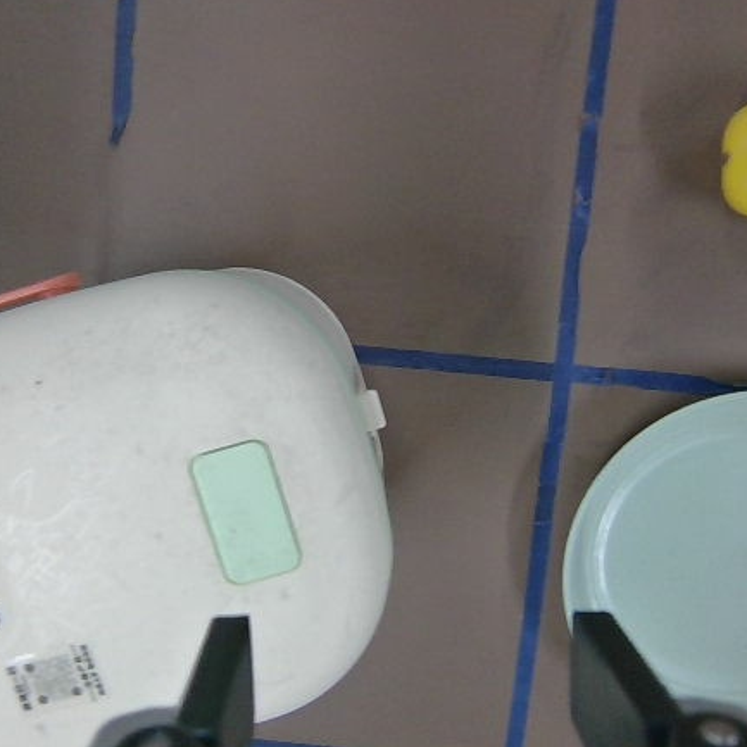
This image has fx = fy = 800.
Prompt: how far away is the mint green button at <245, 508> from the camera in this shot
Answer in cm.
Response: That's 25 centimetres.

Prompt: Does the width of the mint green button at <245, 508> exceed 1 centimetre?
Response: Yes

